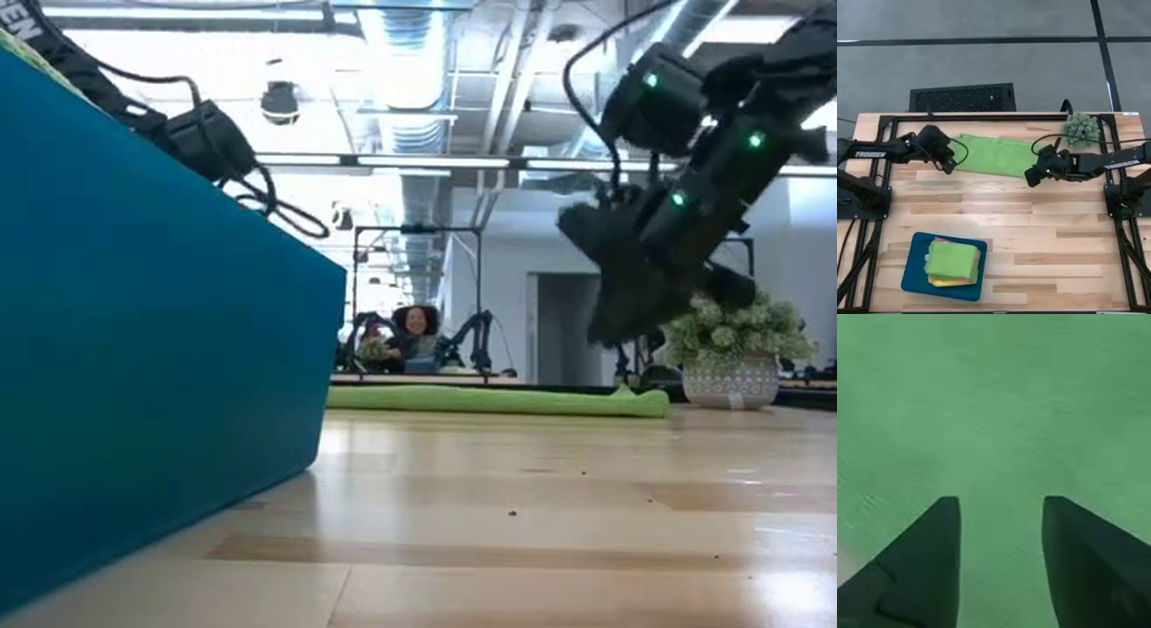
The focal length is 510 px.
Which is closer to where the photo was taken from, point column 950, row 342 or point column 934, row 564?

point column 934, row 564

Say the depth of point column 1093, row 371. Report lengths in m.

0.176 m

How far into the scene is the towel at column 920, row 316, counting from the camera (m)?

0.187 m

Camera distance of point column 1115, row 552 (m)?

0.080 m

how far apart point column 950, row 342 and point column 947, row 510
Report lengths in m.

0.102 m

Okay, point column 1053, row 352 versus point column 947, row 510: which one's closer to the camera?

point column 947, row 510

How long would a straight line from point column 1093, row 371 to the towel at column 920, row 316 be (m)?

0.067 m

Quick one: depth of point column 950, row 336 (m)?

0.184 m

